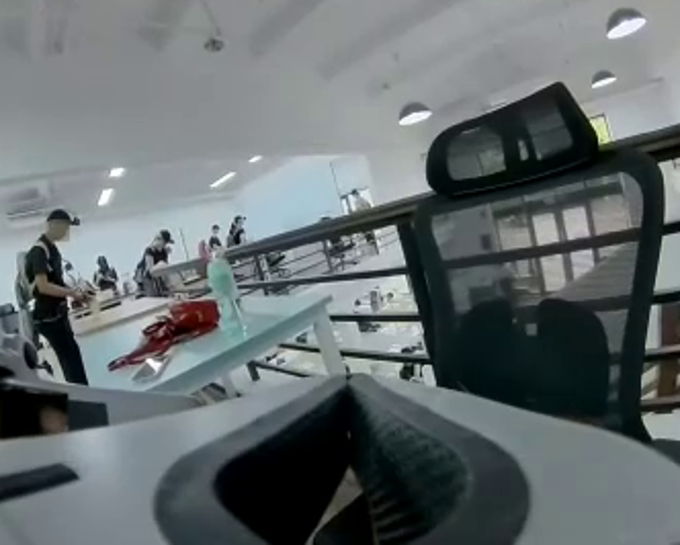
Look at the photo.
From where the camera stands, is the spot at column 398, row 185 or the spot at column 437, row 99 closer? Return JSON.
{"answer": "spot at column 437, row 99"}
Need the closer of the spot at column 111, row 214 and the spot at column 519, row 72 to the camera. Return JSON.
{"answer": "spot at column 519, row 72"}
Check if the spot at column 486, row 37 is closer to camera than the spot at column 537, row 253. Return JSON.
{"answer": false}
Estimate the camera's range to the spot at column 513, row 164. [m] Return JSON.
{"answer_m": 0.52}
